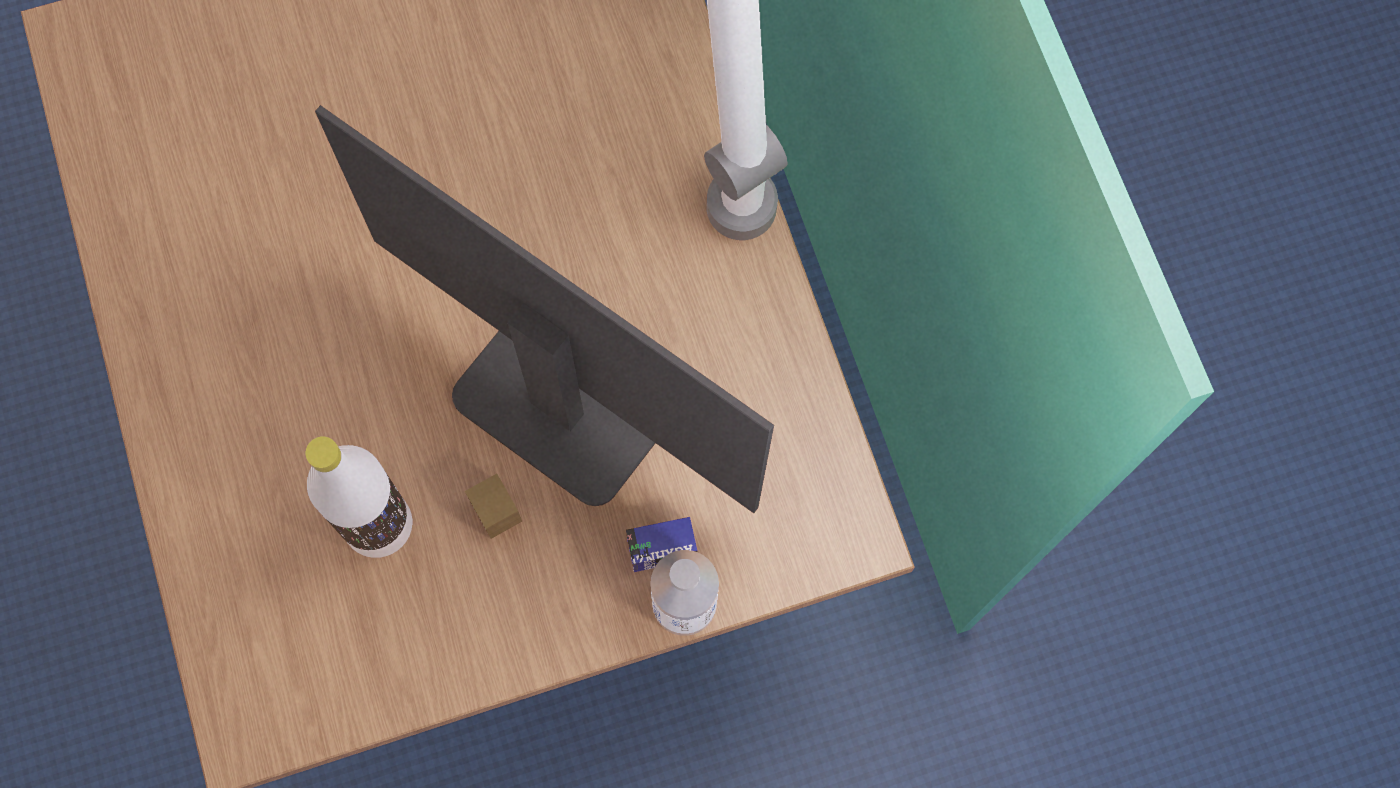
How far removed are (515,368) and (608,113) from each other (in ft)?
1.10

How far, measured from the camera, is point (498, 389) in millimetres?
1890

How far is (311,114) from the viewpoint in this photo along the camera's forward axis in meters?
2.00

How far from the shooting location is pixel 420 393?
1.90 metres

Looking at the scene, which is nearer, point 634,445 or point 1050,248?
point 1050,248

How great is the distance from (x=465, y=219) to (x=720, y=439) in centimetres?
31.1

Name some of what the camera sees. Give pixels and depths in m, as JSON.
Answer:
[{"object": "monitor", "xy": [553, 348], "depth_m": 1.620}, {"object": "bottle", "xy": [684, 592], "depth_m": 1.685}]

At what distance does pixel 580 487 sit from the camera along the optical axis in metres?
1.86

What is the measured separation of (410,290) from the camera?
1.93m

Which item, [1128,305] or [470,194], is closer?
[1128,305]

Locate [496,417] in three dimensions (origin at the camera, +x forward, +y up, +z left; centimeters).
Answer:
(188.0, -2.6, 22.6)

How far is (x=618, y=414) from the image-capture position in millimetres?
1779

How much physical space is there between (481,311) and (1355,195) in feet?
5.45

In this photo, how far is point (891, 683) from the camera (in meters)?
2.55

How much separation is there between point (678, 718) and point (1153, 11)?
1434mm

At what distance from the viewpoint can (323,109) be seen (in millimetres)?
1543

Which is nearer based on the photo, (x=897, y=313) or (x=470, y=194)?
(x=470, y=194)

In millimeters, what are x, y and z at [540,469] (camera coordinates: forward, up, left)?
(1865, -83, 175)
